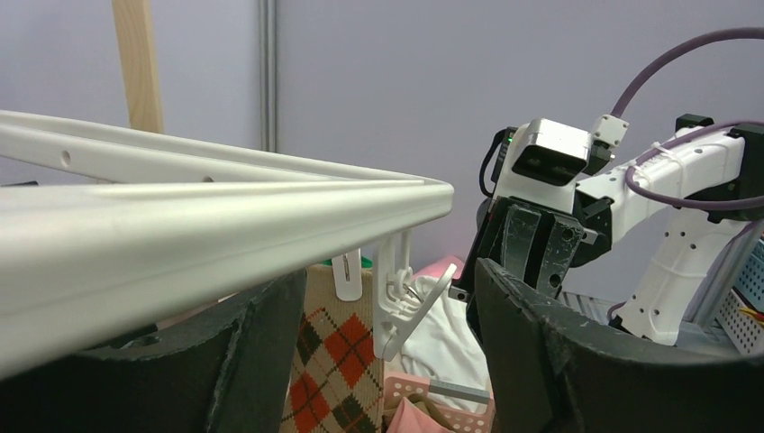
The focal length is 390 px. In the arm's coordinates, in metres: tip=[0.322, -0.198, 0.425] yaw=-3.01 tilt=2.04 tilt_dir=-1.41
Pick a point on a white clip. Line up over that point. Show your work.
White clip: pixel (396, 302)
Where the gripper would land: (387, 283)
Error right in the image ≈ 0.005 m
Error up in the image ≈ -0.003 m
Image right, in the arm's axes = (cos(yaw), sin(yaw)) = (cos(-3.01), sin(-3.01)) = (-0.991, -0.131)
Image up, in the arm's axes = (-sin(yaw), cos(yaw)) = (0.131, -0.991)
Move = error right × image right + error up × image up = 0.005 × (-0.991, -0.131) + (-0.003) × (0.131, -0.991) = (-0.005, 0.002) m
New position = tip + move = (0.322, -0.198) + (-0.005, 0.002) = (0.317, -0.196) m
Length of the move = √((-0.005)² + 0.002²) = 0.005 m
Lined up before the move (within 0.02 m)? 0.005 < 0.02, so yes
